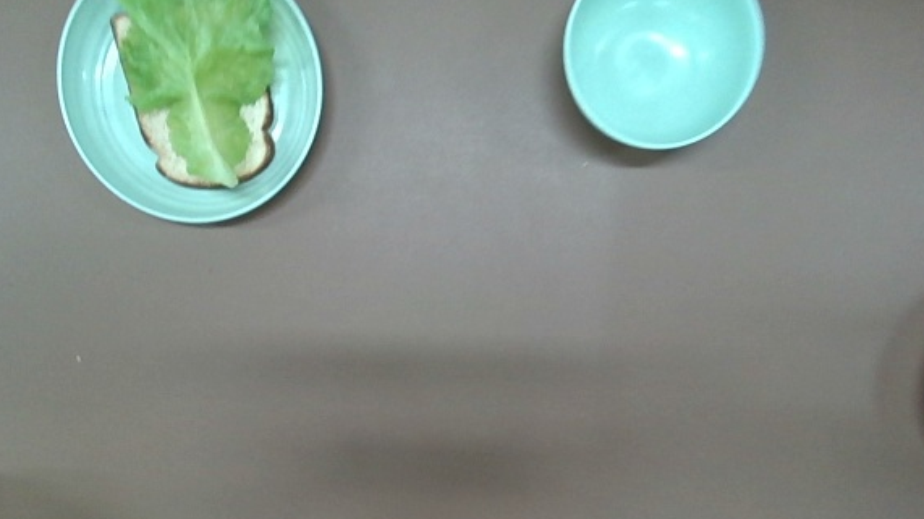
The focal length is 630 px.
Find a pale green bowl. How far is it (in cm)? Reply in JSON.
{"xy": [665, 25], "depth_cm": 46.0}
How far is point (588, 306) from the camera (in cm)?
50.6
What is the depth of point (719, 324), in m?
0.507
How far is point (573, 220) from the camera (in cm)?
49.6
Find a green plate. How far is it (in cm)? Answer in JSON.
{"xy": [91, 78], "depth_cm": 47.2}
